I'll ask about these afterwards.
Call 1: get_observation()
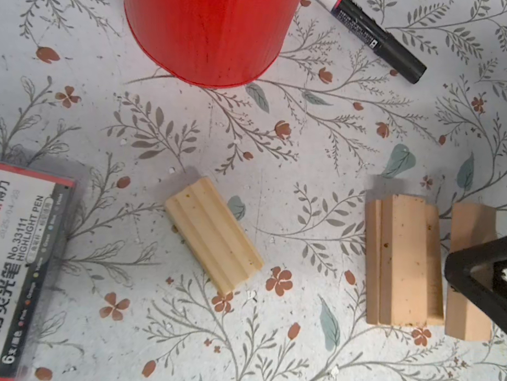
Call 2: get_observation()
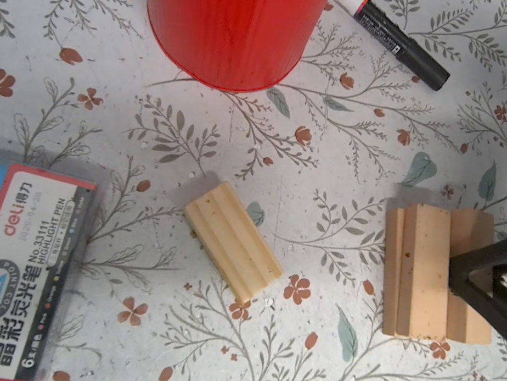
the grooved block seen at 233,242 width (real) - 30 mm
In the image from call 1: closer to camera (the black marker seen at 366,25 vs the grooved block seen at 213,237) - the grooved block
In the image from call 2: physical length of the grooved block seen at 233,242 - 60 mm
